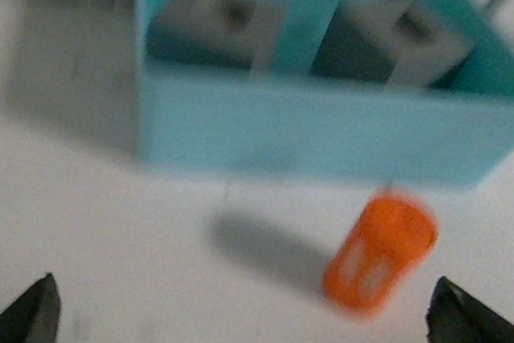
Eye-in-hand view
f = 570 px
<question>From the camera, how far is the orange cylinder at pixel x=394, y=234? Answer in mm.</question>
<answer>It's about 319 millimeters away.</answer>
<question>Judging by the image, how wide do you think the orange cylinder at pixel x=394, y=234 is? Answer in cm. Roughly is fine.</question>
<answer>Roughly 4 centimeters.</answer>
